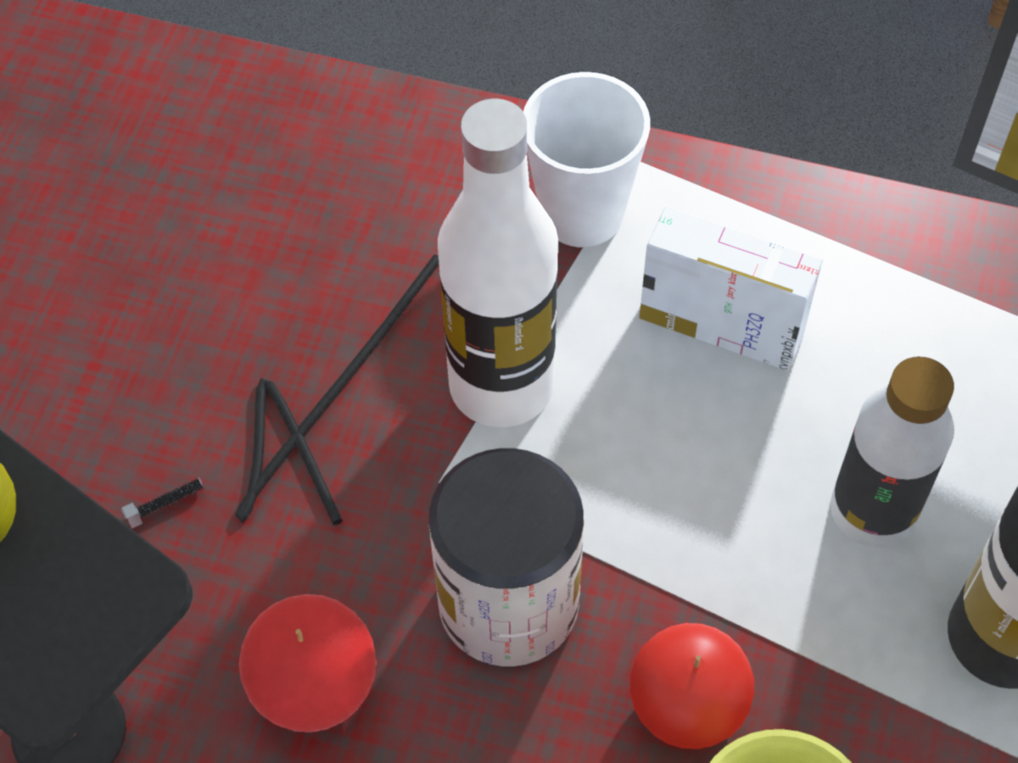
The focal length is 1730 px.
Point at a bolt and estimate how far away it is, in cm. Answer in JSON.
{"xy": [158, 503], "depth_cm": 94.0}
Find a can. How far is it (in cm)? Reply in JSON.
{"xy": [507, 555], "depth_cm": 81.1}
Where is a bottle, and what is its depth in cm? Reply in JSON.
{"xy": [895, 453], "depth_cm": 84.6}
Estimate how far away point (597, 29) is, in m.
2.35
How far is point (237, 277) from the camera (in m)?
1.02
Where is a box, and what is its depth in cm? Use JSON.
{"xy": [728, 287], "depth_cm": 94.1}
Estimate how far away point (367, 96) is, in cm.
109.1
